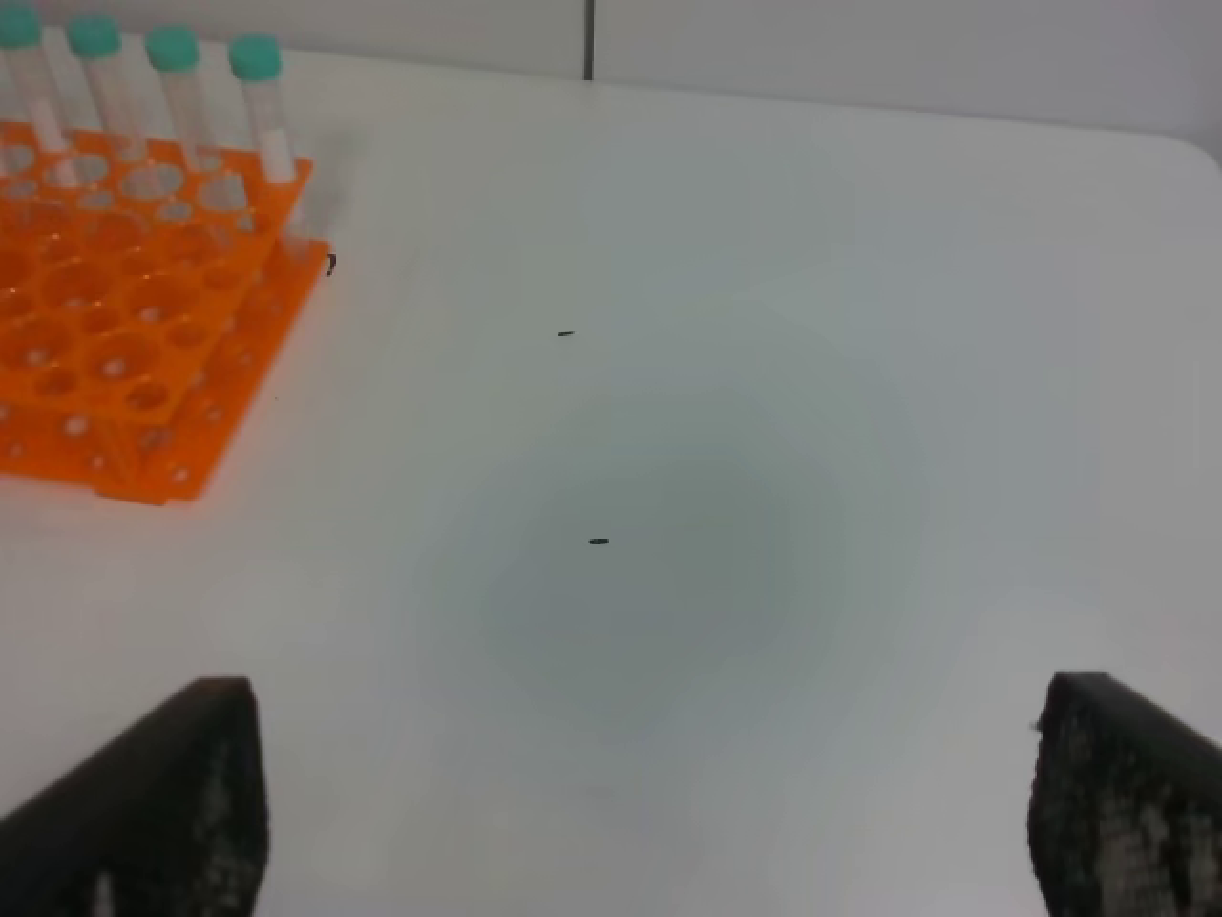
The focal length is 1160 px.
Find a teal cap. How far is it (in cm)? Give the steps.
Position in the image: (252, 52)
Opposite edges: (230, 57), (279, 57)
Size in pixels = 279 - 230 = 49 px
True size ~ 2.0 cm
Depth = focal length * true size / size in pixels = 1160 * 2.0 / 49 = 47.3 cm
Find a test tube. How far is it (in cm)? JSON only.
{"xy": [31, 65], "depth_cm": 48.6}
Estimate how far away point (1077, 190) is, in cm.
63.2
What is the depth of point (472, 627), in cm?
44.2
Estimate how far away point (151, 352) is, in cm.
46.8
